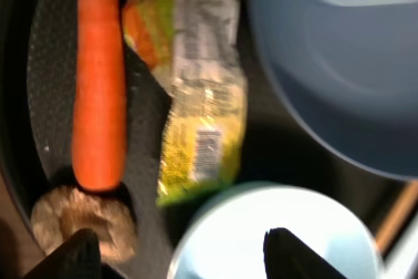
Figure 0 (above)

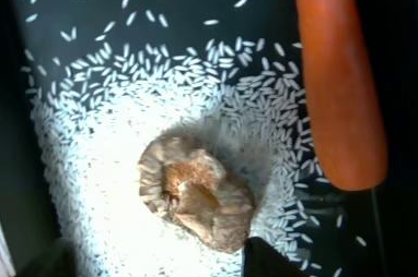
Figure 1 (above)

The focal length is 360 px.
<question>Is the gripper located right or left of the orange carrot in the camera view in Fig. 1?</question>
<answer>Left</answer>
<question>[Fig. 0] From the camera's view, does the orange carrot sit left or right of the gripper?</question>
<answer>Left</answer>
